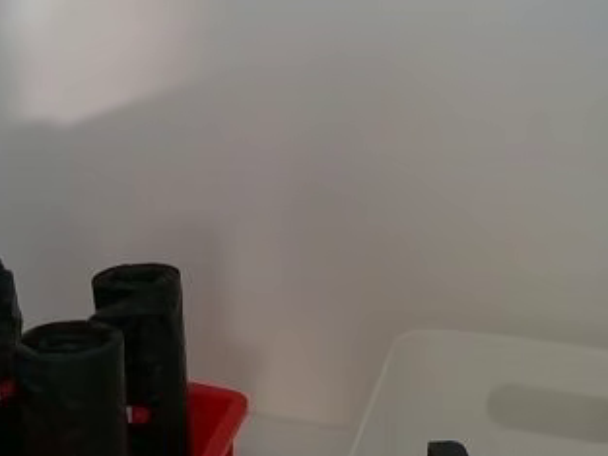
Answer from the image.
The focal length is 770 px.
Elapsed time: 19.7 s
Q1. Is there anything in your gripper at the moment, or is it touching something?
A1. I can't see anything being held or touched by the gripper.

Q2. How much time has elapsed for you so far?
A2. 19.7 seconds have elapsed.

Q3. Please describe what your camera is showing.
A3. Some black rolls stand in a red container on the left, a whitish plastic container with a handle slot is on the right, and a plain pale surface fills the background.

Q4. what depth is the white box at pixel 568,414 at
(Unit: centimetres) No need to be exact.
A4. 46 cm

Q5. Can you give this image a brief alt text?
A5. Black rolls beside a pale plastic bin

